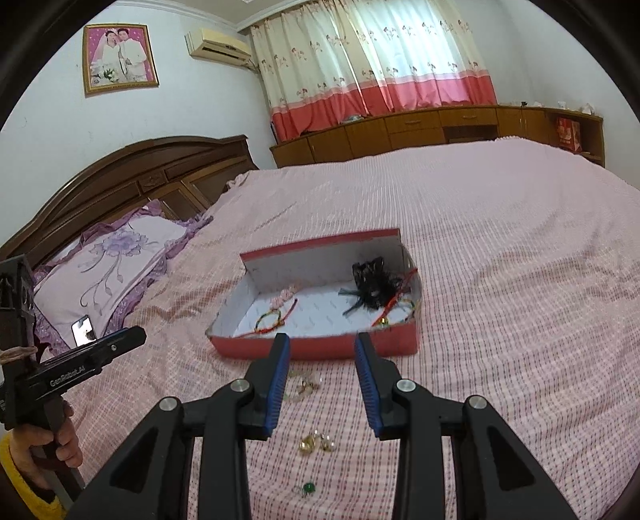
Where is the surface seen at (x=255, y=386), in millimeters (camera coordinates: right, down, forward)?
(-24, 39, 79)

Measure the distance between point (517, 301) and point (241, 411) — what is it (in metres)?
0.318

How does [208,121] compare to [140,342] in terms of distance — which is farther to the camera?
[208,121]

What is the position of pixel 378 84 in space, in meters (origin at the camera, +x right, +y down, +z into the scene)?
(0.534, -1.841, 1.767)

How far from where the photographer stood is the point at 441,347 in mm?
236

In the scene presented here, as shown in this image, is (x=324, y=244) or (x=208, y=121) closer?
(x=324, y=244)

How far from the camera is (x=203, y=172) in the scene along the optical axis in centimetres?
124.6

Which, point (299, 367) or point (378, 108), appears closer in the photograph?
point (299, 367)

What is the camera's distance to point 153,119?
949 millimetres

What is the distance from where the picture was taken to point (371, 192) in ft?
2.347

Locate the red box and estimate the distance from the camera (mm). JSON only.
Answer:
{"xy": [320, 346], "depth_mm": 257}

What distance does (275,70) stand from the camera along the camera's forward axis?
182.3cm

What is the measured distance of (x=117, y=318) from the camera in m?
0.469

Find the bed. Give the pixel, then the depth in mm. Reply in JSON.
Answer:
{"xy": [500, 280], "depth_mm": 270}

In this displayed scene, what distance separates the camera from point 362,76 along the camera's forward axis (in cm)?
174.4

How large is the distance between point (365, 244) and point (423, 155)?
0.816 metres

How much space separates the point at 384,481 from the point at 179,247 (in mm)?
808

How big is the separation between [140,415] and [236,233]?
2.105 feet

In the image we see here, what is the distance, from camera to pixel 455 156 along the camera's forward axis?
803mm
